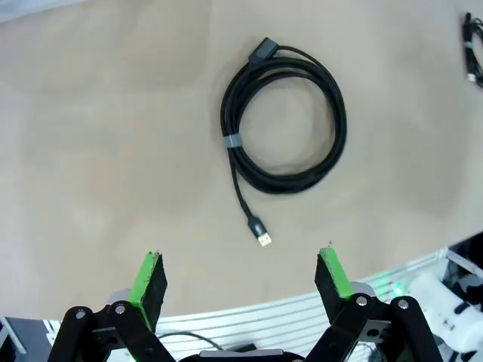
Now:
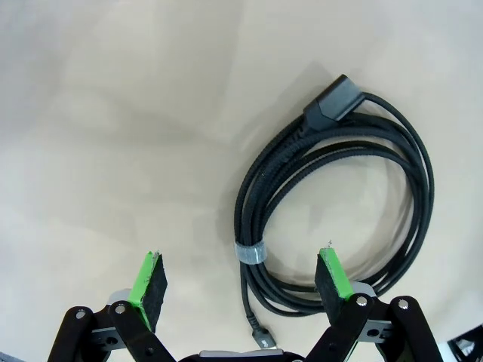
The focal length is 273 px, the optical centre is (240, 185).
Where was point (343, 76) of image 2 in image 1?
[266, 38]
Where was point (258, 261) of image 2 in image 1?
[239, 145]
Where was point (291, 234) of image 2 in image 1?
[257, 134]
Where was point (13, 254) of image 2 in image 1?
[64, 184]
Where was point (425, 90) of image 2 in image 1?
[322, 41]
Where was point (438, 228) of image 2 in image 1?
[363, 130]
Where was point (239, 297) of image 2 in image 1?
[232, 187]
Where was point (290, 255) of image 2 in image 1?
[259, 149]
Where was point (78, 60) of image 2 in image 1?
[125, 45]
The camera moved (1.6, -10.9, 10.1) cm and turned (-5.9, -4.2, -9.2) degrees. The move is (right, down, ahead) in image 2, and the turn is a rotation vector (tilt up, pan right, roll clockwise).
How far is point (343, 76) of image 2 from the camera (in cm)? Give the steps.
Same point in image 1: (266, 38)
Lens distortion: too large to triangulate
Depth ≈ 12.6 cm
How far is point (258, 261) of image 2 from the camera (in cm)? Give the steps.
Same point in image 1: (239, 145)
Lens distortion: small
Without the rotation = (239, 145) rotated by (5.9, 4.2, 9.2) degrees = (268, 118)
Shift in y = 118 − 261 = -143 px
Pixels from centre = 118 − 185 = -67 px
Depth = (focal length × move down − pixels from centre × move ahead) ÷ shift = (273 × (-10.9) − (-67) × 10.1) ÷ (-143) = (-2975.7 − (-676.7)) ÷ (-143) = -2299 ÷ (-143) = 16.1 cm
